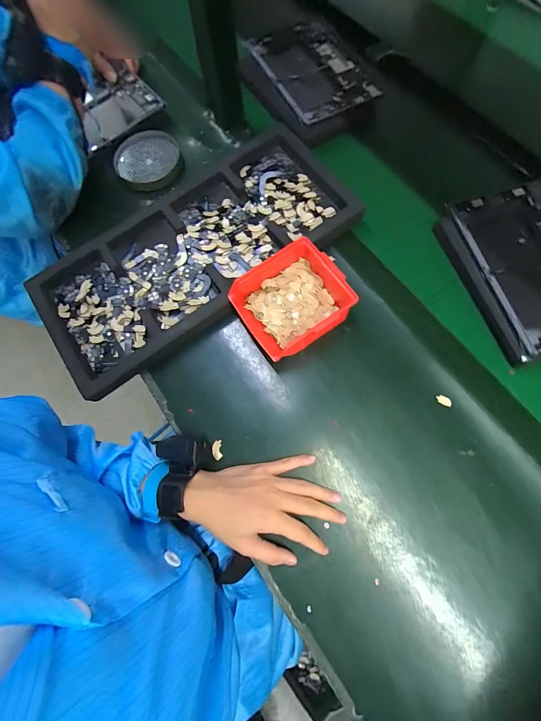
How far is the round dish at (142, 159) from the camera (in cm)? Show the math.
Edge pixels: (113, 159), (180, 158)
Real size ≈ 12.2 cm
Apparent size = √((180 - 113)² + (159 - 158)²) = 67 px
Focal length ≈ 310 px
Distance = focal length × real size / apparent size = 310 × 12.2 / 67 = 56.4 cm
